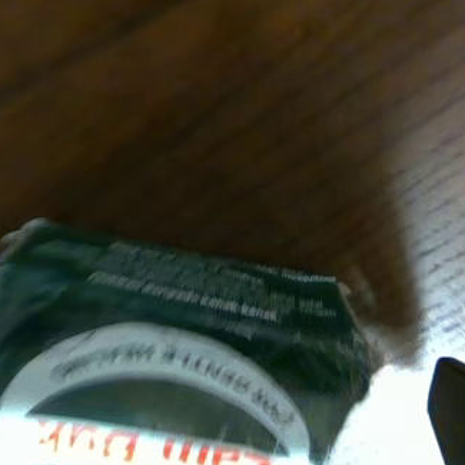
claw alignment to the green packet at pixel (175, 365): Left 0 inches; up 1 inch
camera range to the green packet at pixel (175, 365): 3 inches
